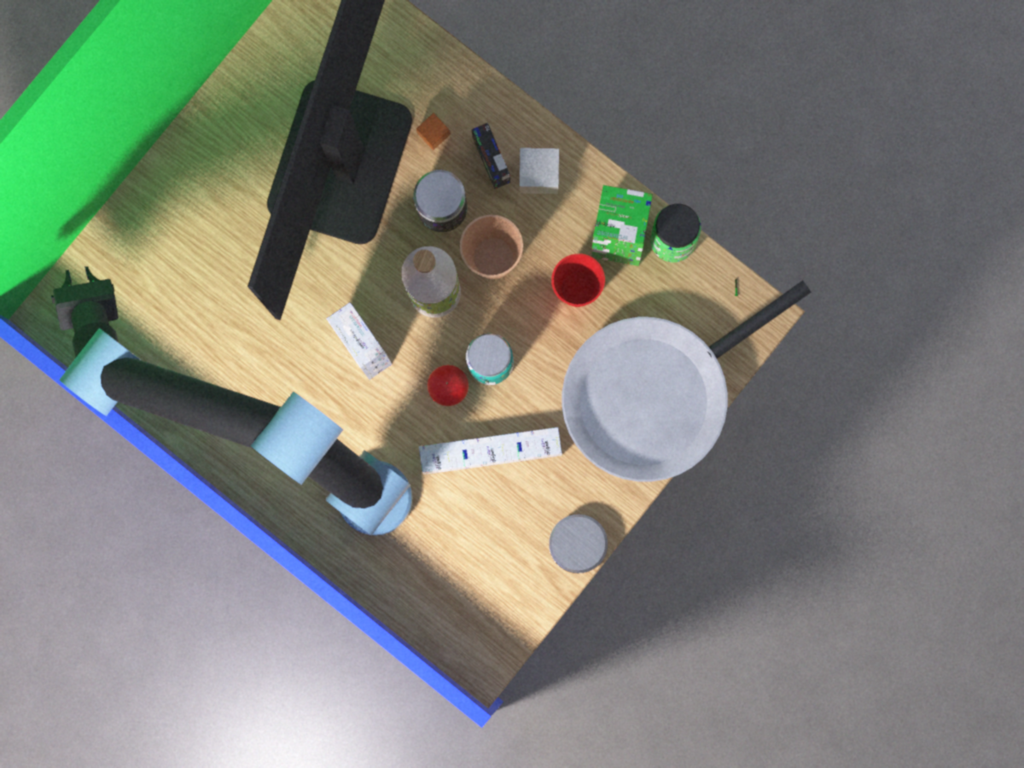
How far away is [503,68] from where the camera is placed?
4315 mm

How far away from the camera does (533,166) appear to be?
355.5cm

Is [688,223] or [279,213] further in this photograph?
[688,223]

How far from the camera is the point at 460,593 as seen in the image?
3548 mm

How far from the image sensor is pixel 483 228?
11.618 feet

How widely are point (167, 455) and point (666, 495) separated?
1.11 meters

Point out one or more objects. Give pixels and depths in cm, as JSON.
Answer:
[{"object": "cup", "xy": [578, 280], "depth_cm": 358.9}, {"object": "pan", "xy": [653, 392], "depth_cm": 357.0}]

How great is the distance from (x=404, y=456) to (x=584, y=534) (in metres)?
0.29

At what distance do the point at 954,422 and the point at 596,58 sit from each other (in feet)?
2.94

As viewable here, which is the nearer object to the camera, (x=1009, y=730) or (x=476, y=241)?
(x=476, y=241)

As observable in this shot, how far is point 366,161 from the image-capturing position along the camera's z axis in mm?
3607

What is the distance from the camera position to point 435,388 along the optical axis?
3.53m

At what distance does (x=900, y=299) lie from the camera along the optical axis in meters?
4.26

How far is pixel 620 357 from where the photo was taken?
11.731ft

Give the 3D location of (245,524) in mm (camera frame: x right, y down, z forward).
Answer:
(-373, 196, 3409)

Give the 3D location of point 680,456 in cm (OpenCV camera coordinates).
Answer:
(24.6, 10.5, 355.4)

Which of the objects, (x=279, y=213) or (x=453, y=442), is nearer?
(x=279, y=213)

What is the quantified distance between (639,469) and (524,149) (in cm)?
49.6
